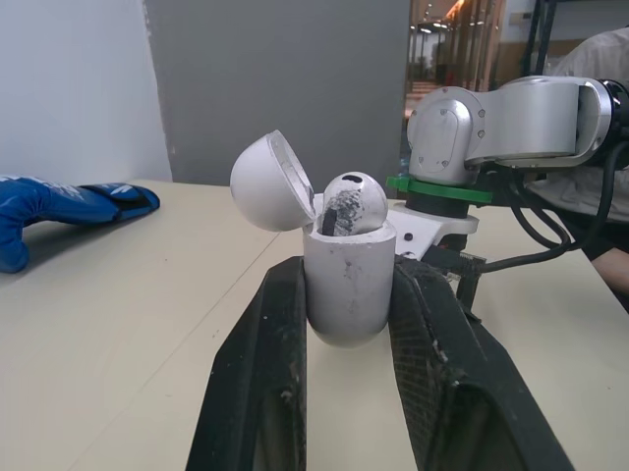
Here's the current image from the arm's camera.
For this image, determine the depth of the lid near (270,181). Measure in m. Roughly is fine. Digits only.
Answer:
0.08
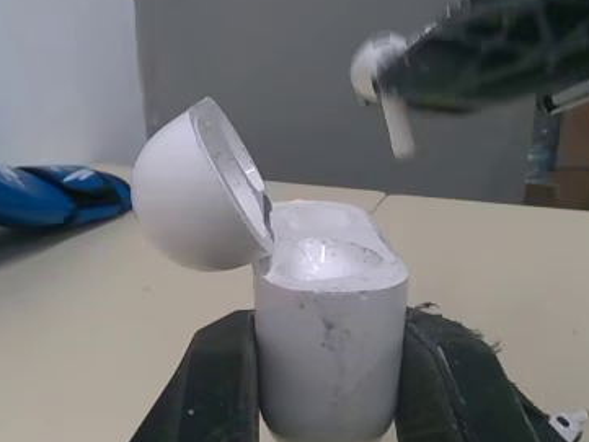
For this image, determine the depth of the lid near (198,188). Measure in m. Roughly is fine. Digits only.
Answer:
0.09
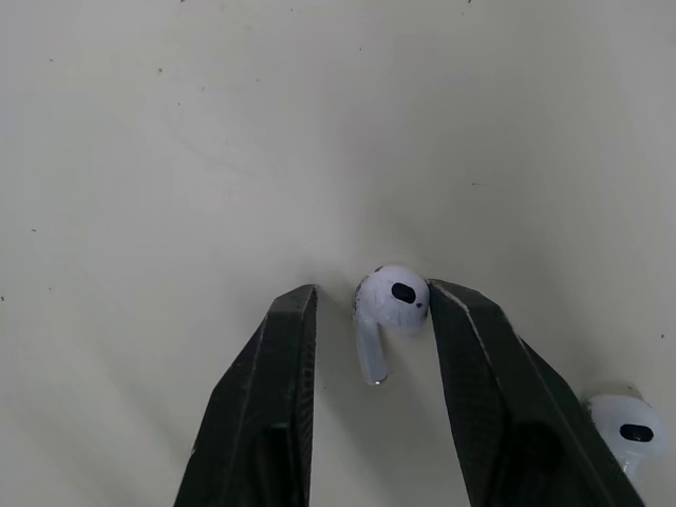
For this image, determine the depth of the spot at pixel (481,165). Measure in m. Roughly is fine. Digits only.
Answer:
0.09
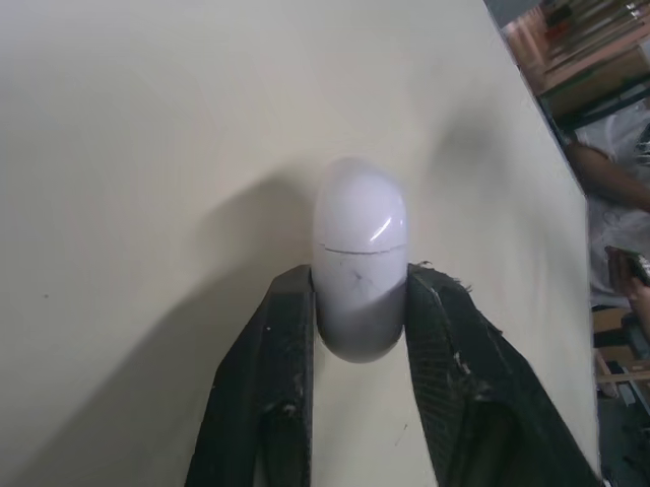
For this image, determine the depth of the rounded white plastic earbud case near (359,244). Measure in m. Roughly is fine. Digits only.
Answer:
0.08
